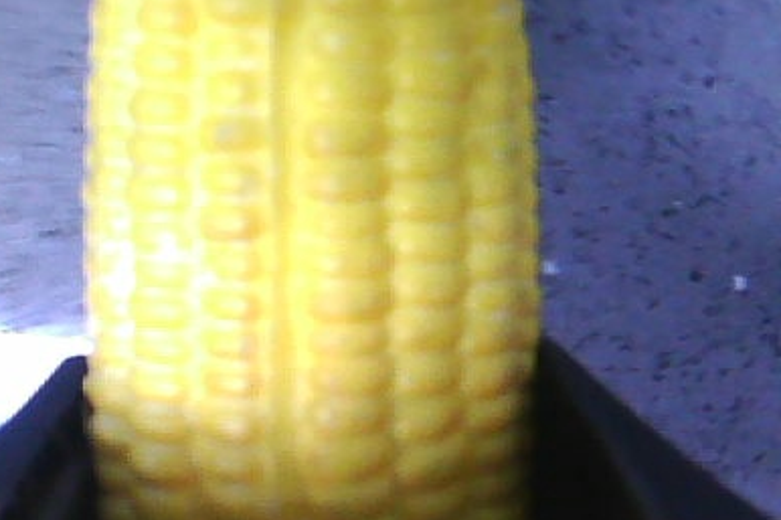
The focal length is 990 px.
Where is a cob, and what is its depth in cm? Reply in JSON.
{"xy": [316, 197], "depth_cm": 8.8}
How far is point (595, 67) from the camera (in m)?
0.225
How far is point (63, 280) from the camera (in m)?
0.232
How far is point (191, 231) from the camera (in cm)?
8.7
